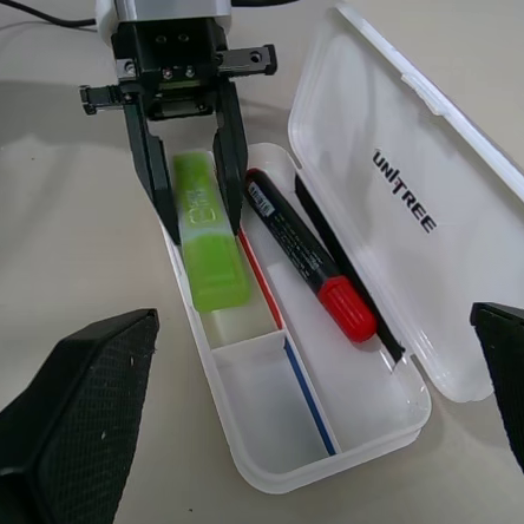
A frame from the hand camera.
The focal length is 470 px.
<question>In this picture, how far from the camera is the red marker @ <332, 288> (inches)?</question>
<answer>9.3</answer>
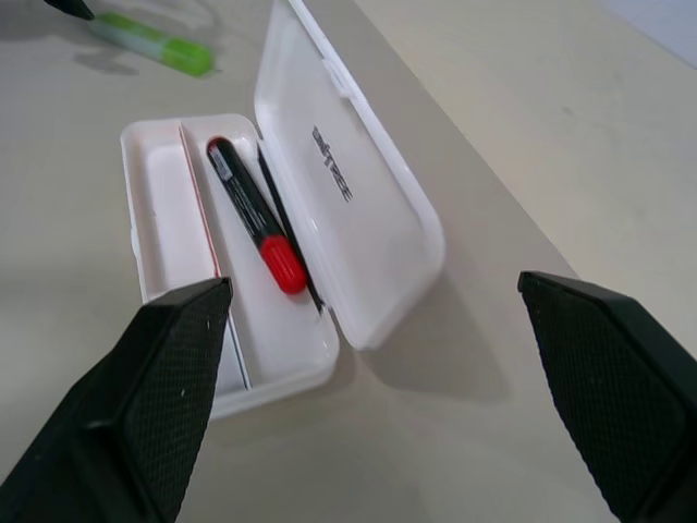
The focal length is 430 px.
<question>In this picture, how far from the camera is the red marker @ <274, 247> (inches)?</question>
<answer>9.7</answer>
